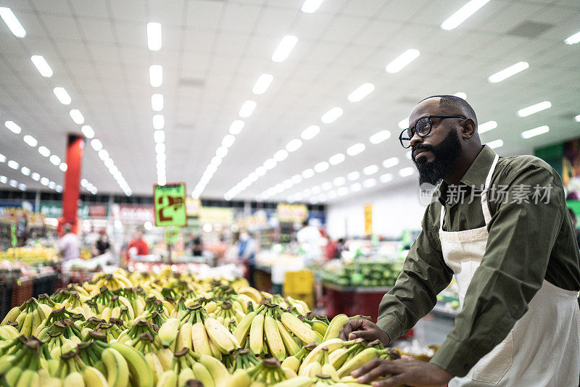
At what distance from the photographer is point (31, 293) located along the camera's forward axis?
6051mm

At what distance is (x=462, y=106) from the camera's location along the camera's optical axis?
5.58 ft

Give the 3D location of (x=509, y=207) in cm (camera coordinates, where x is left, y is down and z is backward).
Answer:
(-69, 4, -131)

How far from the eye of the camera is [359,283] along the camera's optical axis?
6352 mm

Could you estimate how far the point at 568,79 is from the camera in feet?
24.8

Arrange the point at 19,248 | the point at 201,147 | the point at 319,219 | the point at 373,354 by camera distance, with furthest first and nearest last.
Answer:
the point at 319,219 → the point at 201,147 → the point at 19,248 → the point at 373,354

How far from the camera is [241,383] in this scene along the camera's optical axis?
3.41ft

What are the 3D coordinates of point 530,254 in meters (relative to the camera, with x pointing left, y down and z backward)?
(-0.71, 0.18, -1.23)

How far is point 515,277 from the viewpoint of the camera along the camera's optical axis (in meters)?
1.18

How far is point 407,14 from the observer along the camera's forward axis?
5.58 meters

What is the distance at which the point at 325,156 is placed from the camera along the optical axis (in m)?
14.8

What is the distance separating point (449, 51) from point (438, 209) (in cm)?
548

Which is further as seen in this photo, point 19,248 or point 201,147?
point 201,147

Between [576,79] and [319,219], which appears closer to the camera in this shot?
[576,79]

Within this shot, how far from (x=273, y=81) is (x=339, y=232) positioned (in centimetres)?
2148

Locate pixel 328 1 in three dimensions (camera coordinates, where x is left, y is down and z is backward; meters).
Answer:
(-0.49, -2.45, -5.27)

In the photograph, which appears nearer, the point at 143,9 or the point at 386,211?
the point at 143,9

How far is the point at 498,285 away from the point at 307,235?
1021 centimetres

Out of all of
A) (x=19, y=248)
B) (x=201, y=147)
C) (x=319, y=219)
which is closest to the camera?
(x=19, y=248)

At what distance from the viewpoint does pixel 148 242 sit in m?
21.2

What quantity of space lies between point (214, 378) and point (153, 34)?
6.10m

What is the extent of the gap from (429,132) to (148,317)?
4.42ft

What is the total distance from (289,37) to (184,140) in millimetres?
7148
